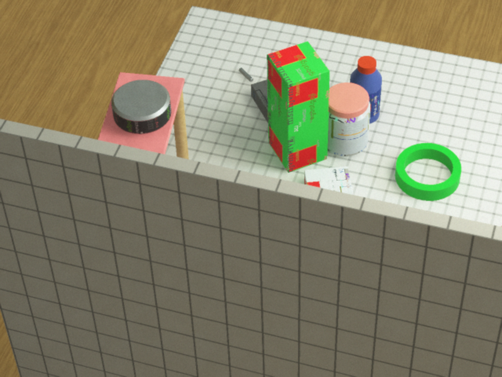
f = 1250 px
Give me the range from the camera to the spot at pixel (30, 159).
approx. 1.45 m
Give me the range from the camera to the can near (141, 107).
approx. 1.79 m
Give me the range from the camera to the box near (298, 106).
approx. 1.88 m
